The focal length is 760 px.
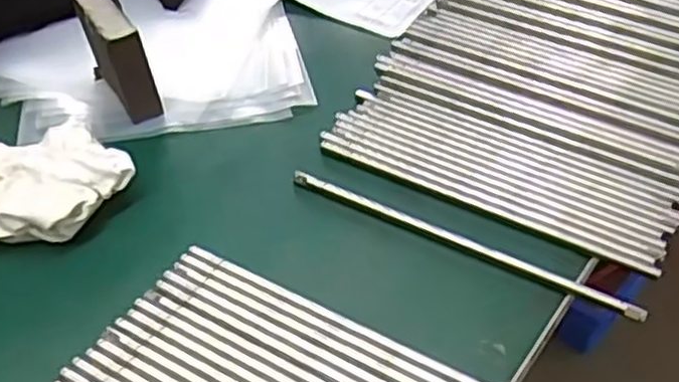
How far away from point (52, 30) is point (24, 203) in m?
0.228

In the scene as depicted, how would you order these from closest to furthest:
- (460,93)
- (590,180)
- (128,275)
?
1. (128,275)
2. (590,180)
3. (460,93)

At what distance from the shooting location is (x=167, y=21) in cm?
65.6

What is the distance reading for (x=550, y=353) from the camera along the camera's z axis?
1169mm

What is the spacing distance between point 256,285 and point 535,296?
0.168 m

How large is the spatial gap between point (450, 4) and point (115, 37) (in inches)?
10.58

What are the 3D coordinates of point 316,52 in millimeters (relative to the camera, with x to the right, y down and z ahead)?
(-19, -113, 628)

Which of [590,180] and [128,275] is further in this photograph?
[590,180]

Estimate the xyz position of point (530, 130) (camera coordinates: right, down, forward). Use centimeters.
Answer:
(14.0, -4.5, 55.0)

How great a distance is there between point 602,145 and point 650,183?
4.7 cm

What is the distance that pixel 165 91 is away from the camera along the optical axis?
1.909ft

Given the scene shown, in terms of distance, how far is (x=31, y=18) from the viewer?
0.648 metres

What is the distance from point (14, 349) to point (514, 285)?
0.287 m

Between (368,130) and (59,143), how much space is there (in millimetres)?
212

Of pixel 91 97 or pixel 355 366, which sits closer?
pixel 355 366

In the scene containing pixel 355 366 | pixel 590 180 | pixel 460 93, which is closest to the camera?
pixel 355 366

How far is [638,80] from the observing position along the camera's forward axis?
551 millimetres

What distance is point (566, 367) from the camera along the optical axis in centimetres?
115.9

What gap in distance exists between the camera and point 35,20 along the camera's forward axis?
64.9 cm

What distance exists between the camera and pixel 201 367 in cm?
41.8

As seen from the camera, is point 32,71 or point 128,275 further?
point 32,71

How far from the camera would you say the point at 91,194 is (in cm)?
48.1

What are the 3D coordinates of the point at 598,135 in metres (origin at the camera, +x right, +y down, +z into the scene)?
(0.187, -0.040, 0.538)
